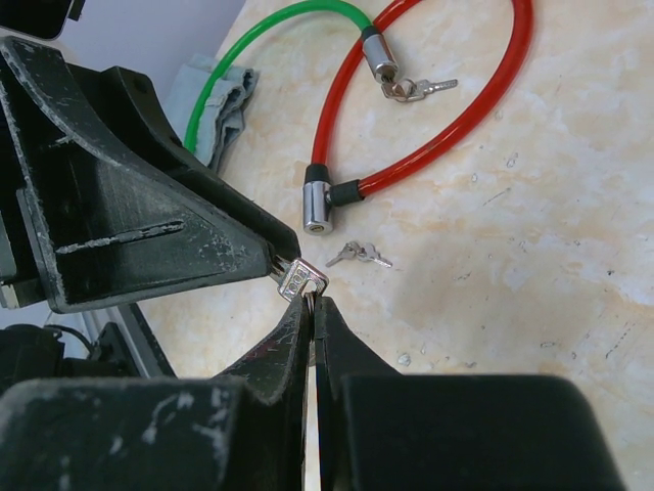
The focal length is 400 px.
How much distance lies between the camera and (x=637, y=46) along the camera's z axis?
231mm

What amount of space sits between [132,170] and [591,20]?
0.288 m

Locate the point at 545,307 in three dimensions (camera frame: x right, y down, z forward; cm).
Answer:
(12.0, 3.2, 21.8)

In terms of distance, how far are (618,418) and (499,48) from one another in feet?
0.816

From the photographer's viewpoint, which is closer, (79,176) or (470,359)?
(79,176)

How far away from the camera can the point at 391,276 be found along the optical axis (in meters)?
0.286

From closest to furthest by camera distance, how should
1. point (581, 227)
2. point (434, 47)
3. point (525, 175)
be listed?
1. point (581, 227)
2. point (525, 175)
3. point (434, 47)

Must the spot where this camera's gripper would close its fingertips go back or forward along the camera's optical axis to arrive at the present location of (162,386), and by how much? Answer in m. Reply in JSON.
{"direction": "back", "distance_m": 0.115}

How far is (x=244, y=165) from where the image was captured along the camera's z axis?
1.480 ft

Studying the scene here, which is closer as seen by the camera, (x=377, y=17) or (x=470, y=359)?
(x=470, y=359)

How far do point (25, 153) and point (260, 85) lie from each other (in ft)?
1.258

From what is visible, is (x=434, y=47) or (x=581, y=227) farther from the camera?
(x=434, y=47)

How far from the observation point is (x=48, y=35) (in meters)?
0.178

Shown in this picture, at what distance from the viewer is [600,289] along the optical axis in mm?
205

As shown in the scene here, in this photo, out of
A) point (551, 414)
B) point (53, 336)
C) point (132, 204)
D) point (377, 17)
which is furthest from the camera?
point (53, 336)

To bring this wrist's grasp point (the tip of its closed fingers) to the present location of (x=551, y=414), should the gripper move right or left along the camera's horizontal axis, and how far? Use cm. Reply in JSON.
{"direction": "right", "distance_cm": 2.2}

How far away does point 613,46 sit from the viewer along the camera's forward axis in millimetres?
239

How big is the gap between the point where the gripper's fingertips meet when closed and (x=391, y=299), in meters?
0.141

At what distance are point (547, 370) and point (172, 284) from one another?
190 millimetres

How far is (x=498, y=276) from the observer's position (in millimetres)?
240

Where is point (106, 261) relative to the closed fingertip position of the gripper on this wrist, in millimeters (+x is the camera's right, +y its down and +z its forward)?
(-84, -15, 9)

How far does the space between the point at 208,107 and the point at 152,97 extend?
0.292 m

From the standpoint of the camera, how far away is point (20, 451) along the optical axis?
30 millimetres

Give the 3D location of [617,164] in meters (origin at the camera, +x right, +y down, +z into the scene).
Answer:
(0.160, -0.047, 0.218)

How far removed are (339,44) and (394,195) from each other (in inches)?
8.01

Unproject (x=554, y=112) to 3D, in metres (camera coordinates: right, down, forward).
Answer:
(0.143, -0.086, 0.249)

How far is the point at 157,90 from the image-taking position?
0.619 m
